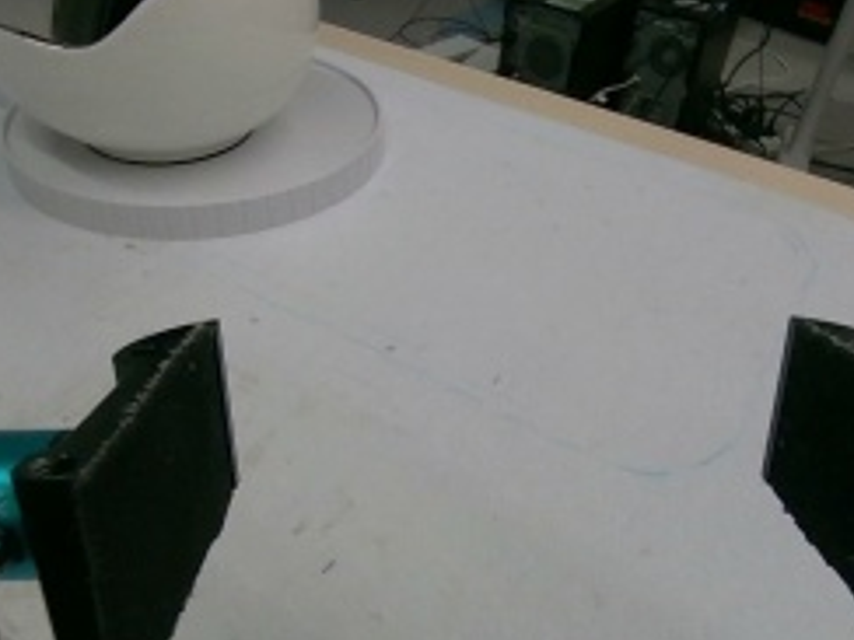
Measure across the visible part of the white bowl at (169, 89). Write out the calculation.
Real size ≈ 11.4 cm
Opposite edges: (6, 90), (310, 62)
Apparent size = √((310 − 6)² + (90 − 62)²) = 305 px
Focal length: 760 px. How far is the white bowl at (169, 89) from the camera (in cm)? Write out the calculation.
Depth = focal length × real size / apparent size = 760 × 11.4 / 305 = 28.4 cm
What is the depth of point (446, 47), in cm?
183.0
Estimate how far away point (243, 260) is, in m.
0.290
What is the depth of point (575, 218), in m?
0.325
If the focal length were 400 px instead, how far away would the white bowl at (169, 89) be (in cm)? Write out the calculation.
Depth = focal length × real size / apparent size = 400 × 11.4 / 305 = 15.0 cm
